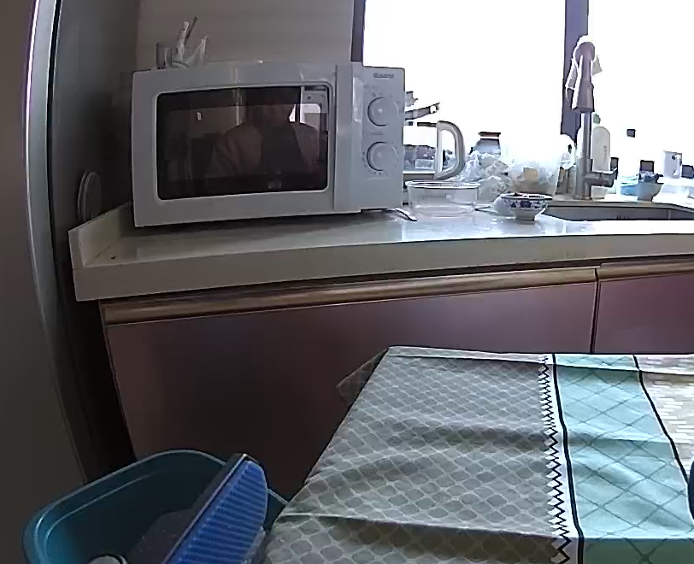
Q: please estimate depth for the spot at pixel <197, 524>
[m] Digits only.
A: 0.087
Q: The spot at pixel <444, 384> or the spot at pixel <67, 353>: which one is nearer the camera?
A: spot at pixel <444, 384>
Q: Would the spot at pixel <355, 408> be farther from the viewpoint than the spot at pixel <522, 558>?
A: yes
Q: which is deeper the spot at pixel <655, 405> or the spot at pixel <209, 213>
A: spot at pixel <209, 213>
